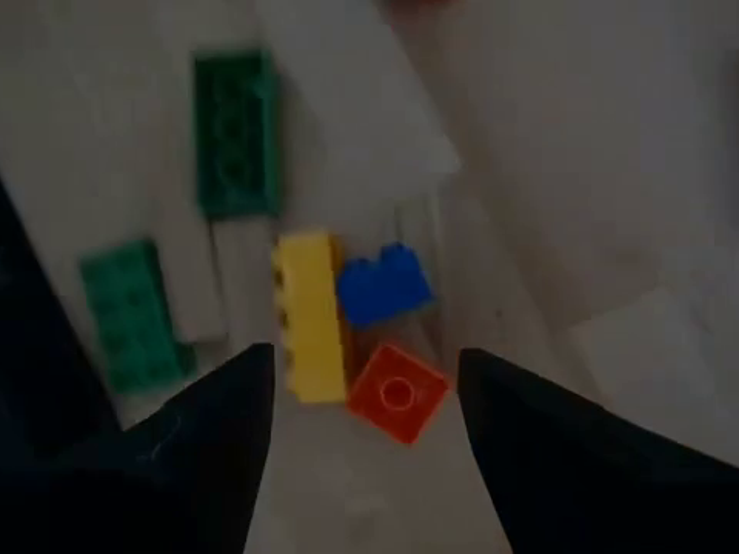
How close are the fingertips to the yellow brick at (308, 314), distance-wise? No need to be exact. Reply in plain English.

3in, roughly.

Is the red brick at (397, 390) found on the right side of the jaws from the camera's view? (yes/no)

Yes

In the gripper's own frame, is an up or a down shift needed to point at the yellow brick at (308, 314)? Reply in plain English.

It's down.

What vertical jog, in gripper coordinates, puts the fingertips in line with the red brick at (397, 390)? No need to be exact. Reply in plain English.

It's 2in down in the gripper's frame.

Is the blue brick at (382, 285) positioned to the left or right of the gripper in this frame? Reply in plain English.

Right, I think.

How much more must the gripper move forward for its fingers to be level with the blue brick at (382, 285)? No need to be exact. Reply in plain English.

Around 3in forward.

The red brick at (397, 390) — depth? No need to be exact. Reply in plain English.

About 8in from the camera.

